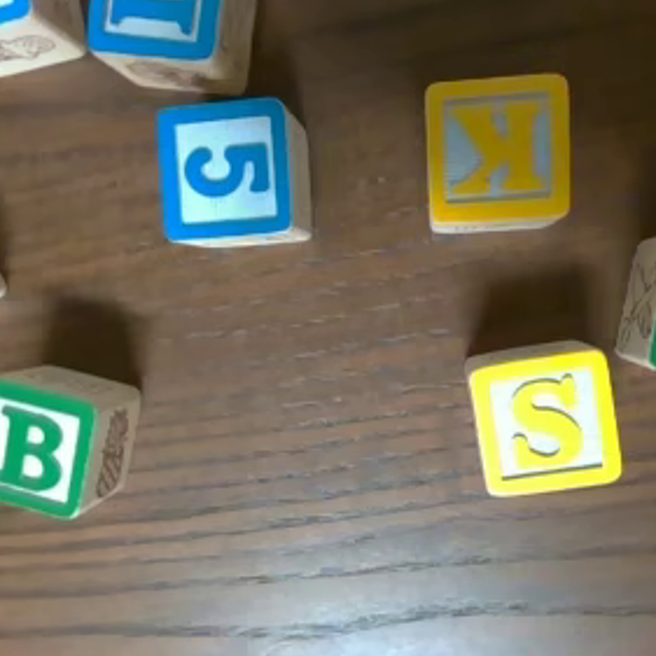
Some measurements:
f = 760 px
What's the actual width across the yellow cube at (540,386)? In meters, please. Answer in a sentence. The real width of the yellow cube at (540,386) is roughly 0.030 meters.
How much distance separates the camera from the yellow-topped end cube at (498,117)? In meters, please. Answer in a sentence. In this image, the depth of the yellow-topped end cube at (498,117) is roughly 0.161 meters.
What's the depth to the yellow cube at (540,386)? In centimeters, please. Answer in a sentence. The camera sees the yellow cube at (540,386) at a depth of 16.7 centimeters.
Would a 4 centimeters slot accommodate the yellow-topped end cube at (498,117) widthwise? Yes
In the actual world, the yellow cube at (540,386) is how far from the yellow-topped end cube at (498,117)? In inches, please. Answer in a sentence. From the yellow cube at (540,386) to the yellow-topped end cube at (498,117) it is 2.3 inches.
